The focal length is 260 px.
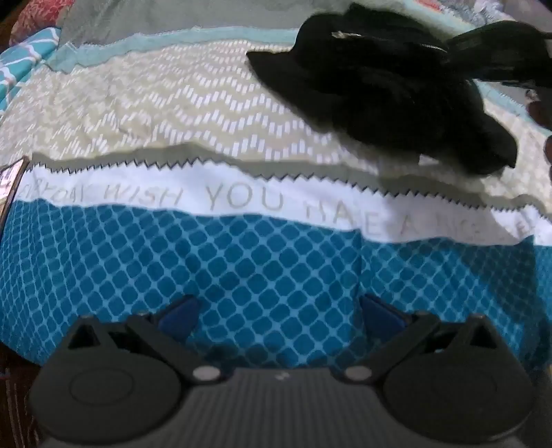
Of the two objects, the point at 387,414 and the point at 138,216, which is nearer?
the point at 387,414

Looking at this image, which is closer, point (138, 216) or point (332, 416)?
point (332, 416)

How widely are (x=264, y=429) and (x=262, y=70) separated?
0.735 ft

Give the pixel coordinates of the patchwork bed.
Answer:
[173,114]

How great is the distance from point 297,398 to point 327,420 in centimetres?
1.0

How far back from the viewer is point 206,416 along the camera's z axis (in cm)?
4.4

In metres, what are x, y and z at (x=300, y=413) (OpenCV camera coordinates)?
(0.004, 0.038, 0.046)

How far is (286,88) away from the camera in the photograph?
0.559 ft

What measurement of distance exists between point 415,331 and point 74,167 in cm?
22.0

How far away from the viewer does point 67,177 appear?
0.131m

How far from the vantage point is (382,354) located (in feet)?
0.225

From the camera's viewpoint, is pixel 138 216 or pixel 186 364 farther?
pixel 138 216

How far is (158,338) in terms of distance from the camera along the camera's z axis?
0.074m

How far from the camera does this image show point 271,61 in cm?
18.0

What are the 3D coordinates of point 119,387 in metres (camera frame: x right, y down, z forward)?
(-0.041, 0.037, 0.046)

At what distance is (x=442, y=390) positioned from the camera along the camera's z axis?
0.151ft

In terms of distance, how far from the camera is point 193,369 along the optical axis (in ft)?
0.199

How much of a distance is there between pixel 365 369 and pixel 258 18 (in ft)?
1.294
